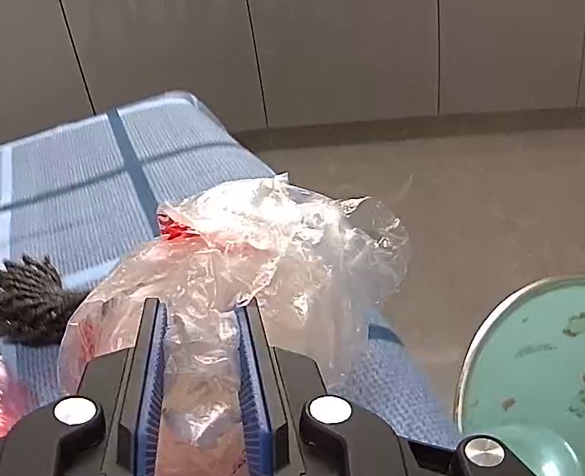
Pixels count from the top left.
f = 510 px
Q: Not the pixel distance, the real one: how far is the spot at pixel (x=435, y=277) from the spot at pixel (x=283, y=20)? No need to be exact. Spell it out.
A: sixty-two centimetres
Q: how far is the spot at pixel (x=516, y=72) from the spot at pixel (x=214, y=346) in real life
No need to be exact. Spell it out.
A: one hundred twenty-three centimetres
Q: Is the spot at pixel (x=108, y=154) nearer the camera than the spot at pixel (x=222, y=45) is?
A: yes
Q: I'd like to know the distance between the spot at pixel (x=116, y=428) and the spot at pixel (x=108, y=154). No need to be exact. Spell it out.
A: thirty-five centimetres
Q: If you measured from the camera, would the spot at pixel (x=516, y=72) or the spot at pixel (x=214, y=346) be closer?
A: the spot at pixel (x=214, y=346)
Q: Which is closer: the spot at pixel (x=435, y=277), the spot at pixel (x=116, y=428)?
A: the spot at pixel (x=116, y=428)
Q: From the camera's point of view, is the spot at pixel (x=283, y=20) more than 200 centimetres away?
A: no
